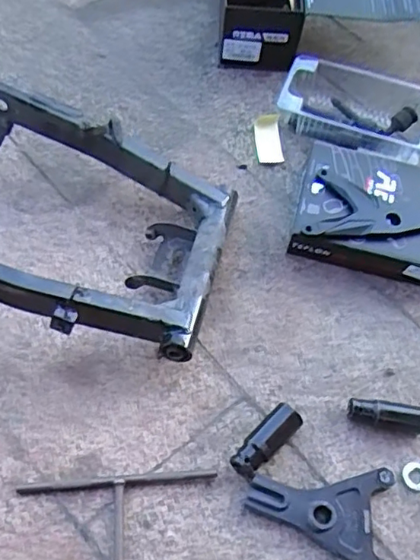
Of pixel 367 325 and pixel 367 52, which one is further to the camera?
pixel 367 52

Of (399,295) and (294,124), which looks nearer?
(399,295)

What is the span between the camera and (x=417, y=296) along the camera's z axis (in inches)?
25.77

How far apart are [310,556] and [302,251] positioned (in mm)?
311

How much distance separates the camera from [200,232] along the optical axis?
636 mm

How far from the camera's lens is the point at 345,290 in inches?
25.76

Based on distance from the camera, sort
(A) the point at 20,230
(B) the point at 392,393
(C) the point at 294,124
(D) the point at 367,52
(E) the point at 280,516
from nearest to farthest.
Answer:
1. (E) the point at 280,516
2. (B) the point at 392,393
3. (A) the point at 20,230
4. (C) the point at 294,124
5. (D) the point at 367,52

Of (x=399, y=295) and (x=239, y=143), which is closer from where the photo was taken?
(x=399, y=295)

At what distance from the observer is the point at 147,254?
64.9 centimetres

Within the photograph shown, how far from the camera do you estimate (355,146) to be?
2.359 feet

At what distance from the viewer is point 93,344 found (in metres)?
0.598

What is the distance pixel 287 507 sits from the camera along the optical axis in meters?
0.518

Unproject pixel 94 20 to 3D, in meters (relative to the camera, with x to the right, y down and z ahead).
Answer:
(-0.160, -0.360, 0.843)

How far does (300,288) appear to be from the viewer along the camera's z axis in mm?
652

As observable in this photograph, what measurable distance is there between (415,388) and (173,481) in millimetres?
262

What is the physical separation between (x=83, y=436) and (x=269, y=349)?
20.6 cm

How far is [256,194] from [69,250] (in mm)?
229

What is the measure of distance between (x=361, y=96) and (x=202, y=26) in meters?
0.248

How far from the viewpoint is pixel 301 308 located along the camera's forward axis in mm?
637

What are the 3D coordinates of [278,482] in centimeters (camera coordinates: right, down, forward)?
(6.3, 18.6, 53.6)

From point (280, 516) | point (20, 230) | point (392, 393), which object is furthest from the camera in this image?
point (20, 230)

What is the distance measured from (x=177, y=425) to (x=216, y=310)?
131 mm

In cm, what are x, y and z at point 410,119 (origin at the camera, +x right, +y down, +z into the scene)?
(25.0, -19.9, 75.7)
